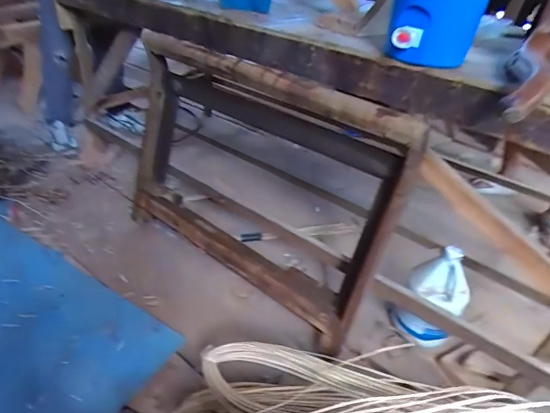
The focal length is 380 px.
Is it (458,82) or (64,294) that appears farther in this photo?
(64,294)

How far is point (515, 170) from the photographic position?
6.058ft

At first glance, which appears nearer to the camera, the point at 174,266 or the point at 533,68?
the point at 533,68

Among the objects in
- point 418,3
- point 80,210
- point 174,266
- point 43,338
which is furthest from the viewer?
point 80,210

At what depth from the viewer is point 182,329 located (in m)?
1.106

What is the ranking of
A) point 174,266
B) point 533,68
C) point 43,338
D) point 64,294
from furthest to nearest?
point 174,266, point 64,294, point 43,338, point 533,68

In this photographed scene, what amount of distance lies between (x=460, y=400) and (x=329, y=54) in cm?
72.7

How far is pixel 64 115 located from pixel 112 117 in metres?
0.284

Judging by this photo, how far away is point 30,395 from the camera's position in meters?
0.876

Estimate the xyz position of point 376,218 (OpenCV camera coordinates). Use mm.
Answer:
(240, 29, 898)

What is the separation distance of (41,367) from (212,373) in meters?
0.485

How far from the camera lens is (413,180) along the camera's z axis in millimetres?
805

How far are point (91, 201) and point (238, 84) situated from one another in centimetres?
91.3

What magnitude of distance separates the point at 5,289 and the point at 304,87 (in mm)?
1030

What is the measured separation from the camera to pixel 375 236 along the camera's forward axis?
84.4 cm

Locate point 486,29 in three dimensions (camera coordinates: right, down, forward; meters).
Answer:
(0.540, -0.451, 0.969)

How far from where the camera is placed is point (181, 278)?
122.5 cm

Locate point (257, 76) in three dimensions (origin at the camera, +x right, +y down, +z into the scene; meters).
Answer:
(-0.043, -0.323, 0.947)

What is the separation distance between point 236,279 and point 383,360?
510mm

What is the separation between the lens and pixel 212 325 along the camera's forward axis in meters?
1.126

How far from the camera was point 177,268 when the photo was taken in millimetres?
1251

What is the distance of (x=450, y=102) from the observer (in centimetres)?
69.0

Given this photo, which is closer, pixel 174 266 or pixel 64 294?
pixel 64 294
